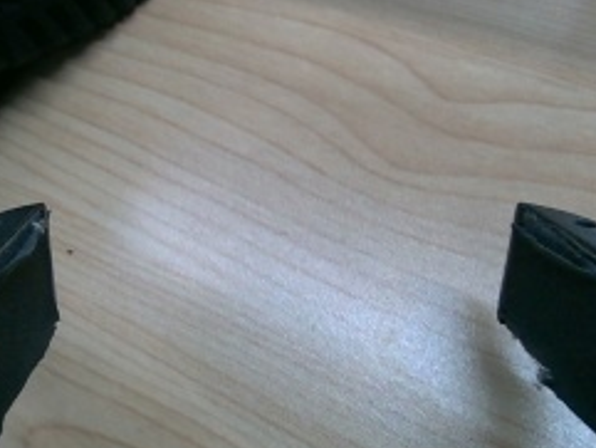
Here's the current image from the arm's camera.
Estimate how far from the lens the point at [335, 231] is. I need it in centimeters. -> 12.9 cm
Checking: how far is the point at [352, 431] from the point at [446, 149] (centimeters)? -> 7.1 cm
Give me the range from the camera to the point at [246, 186]. I need it in centimeters. -> 13.6 cm
Is the point at [446, 149] more distant from the camera than 10 cm? Reply YES or NO. -> YES
What's the as-the-crow-flies distance from the point at [246, 186] to the point at [270, 377] (centimeters)? -> 4.8 cm
Could you estimate how far the point at [166, 357] is from the camera (centimeters)? -> 11.7 cm
More than 22 cm between the camera and the point at [270, 377]? Reply YES or NO. -> NO
